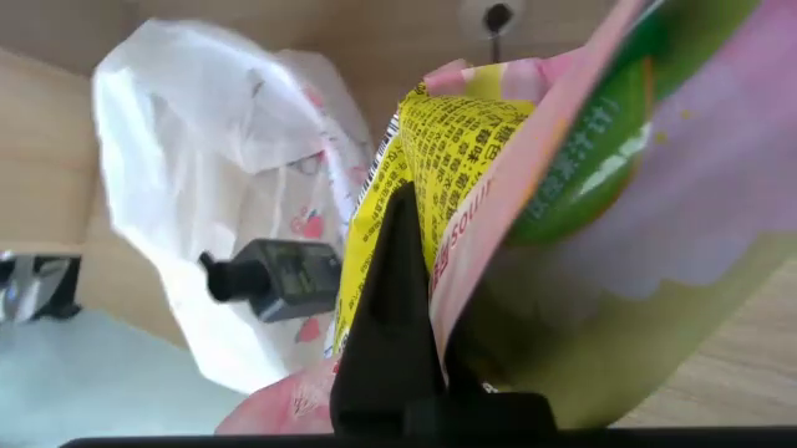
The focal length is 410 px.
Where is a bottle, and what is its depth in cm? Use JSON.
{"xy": [280, 275], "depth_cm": 31.9}
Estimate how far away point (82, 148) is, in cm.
62.0
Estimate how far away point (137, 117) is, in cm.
32.8
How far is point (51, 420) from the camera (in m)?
1.837
